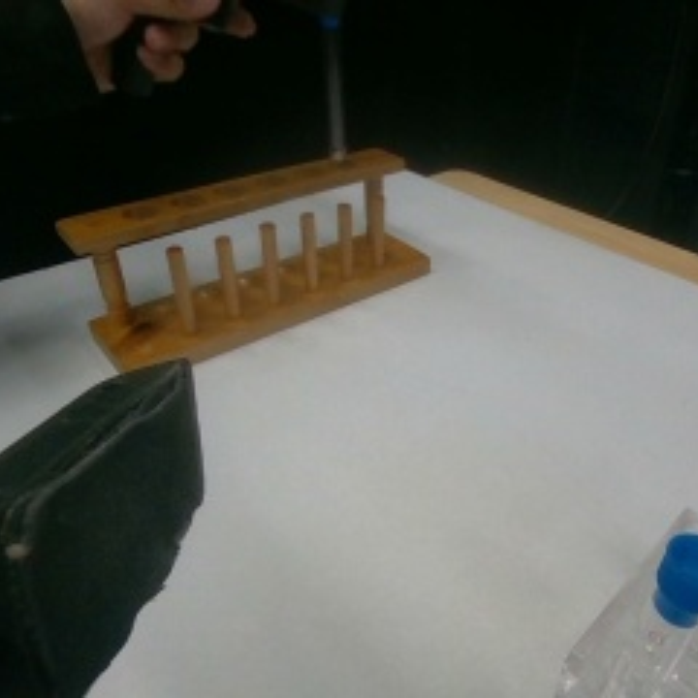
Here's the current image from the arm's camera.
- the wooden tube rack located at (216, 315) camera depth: 41.9 cm
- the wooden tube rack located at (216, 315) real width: 10.5 cm
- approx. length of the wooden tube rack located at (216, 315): 20.0 cm
